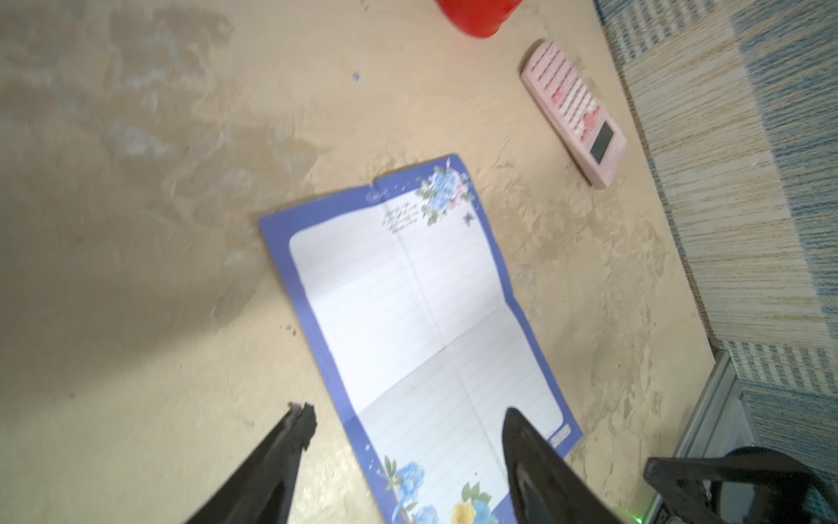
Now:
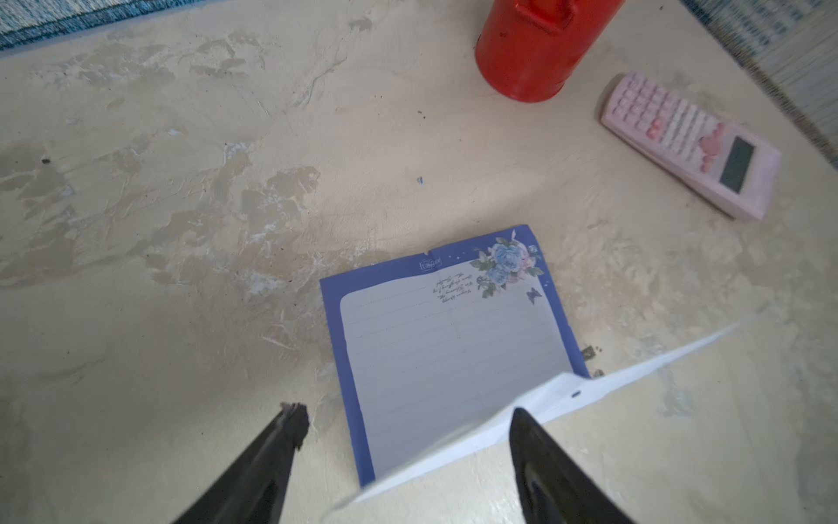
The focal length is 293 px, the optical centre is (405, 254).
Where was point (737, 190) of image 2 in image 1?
[598, 162]
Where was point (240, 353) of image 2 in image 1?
[108, 227]
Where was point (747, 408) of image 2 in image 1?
[574, 319]
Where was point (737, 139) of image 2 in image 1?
[605, 123]
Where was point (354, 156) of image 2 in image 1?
[280, 22]
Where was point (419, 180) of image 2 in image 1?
[355, 76]
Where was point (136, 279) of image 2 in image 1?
out of view
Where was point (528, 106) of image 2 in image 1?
[467, 38]
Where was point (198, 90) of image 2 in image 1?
out of view
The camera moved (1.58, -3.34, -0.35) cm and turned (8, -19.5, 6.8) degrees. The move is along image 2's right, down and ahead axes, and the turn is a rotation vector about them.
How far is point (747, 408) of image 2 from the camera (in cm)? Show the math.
In image 1: (574, 319)
Lens distortion: small, but non-square pixels can throw off triangulation
Depth ≈ 21.2 cm
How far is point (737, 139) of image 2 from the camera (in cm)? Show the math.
In image 1: (605, 123)
Lens distortion: small, but non-square pixels can throw off triangulation
Depth ≈ 26.3 cm
